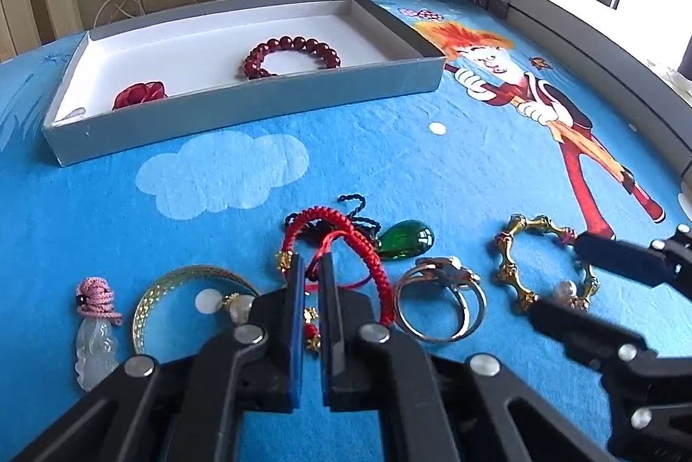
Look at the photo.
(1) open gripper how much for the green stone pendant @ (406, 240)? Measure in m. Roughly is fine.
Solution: It's about 0.02m across.
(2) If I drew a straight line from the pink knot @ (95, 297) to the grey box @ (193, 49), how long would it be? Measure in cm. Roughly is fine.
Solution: That's roughly 25cm.
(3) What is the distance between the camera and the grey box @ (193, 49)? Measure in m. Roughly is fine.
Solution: 0.30m from the camera.
